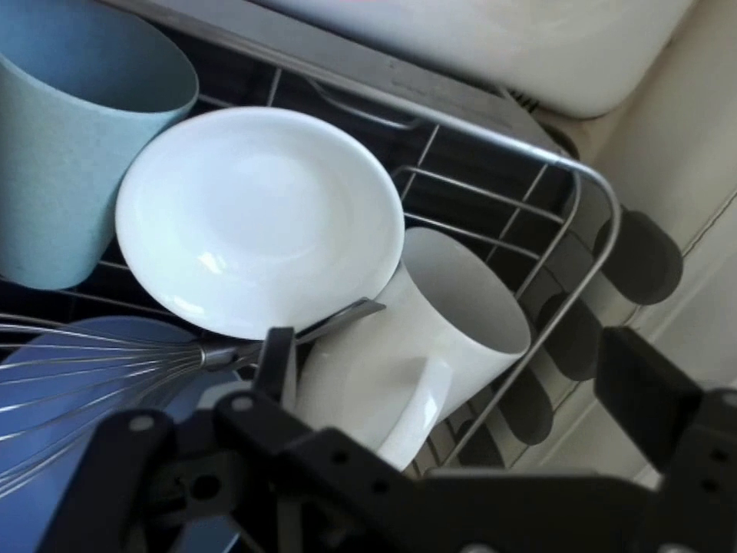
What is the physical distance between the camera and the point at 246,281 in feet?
1.00

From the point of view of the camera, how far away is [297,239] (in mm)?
299

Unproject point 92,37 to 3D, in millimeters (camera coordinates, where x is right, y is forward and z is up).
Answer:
(-129, 258, 112)

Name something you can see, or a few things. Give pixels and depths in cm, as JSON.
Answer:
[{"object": "white mug", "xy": [378, 362], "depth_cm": 30.3}, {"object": "pale tumbler", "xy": [47, 177], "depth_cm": 23.2}, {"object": "white bowl", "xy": [263, 215], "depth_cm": 28.8}, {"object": "whisk", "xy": [41, 414], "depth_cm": 32.0}]

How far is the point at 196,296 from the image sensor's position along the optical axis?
0.961 feet

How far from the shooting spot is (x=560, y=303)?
341 mm

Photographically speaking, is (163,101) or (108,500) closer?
(108,500)

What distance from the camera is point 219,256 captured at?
11.64 inches

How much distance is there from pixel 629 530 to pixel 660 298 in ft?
0.79

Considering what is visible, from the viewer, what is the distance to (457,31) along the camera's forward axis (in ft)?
1.14

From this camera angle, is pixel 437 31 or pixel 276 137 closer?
pixel 276 137

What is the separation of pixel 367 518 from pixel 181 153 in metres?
0.20

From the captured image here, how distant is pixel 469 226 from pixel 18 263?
10.09 inches

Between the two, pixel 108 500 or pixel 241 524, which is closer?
pixel 108 500

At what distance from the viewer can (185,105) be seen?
0.781ft

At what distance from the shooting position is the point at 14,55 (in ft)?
0.78

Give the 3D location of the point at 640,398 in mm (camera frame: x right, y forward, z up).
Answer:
(66, 140, -30)

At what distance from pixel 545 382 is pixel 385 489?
31.5cm
